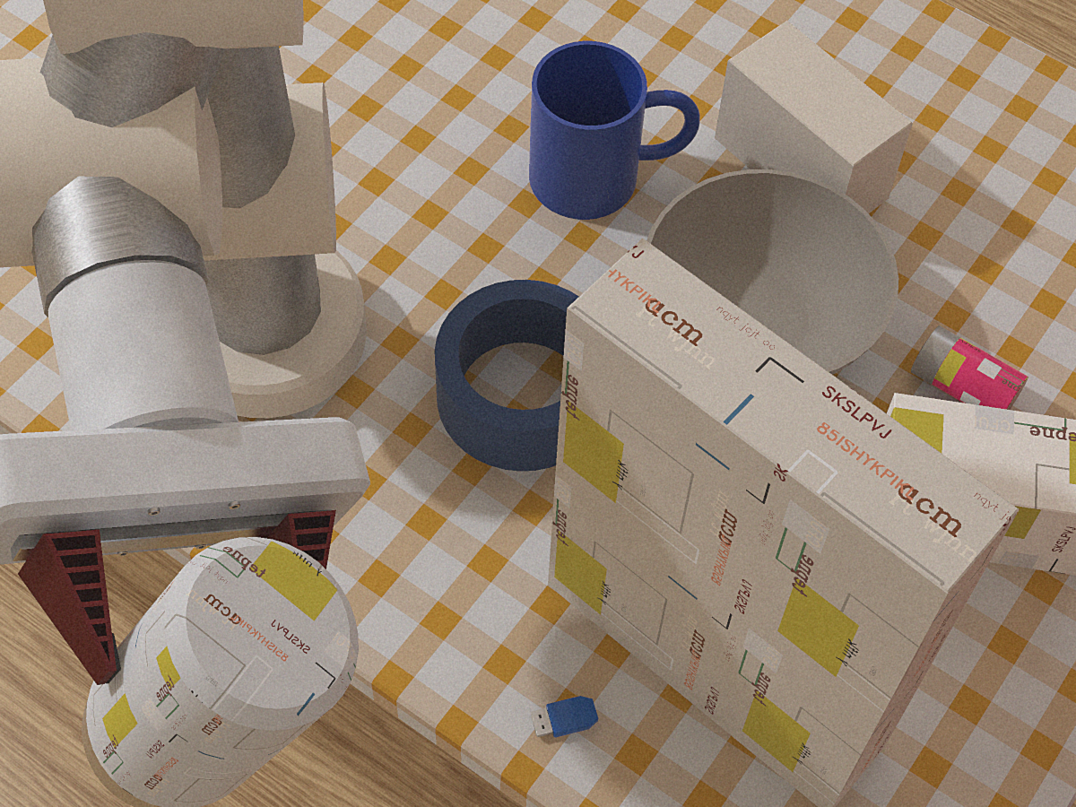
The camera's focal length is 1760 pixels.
the surface at (x=1001, y=413) camera range = 981 mm
which nearer the block at (x=810, y=117) or the surface at (x=771, y=368) = the surface at (x=771, y=368)
3D distance between the mug at (x=594, y=154) and the block at (x=810, y=117) = 134 mm
the plug at (x=565, y=716) depth estimate = 952 mm
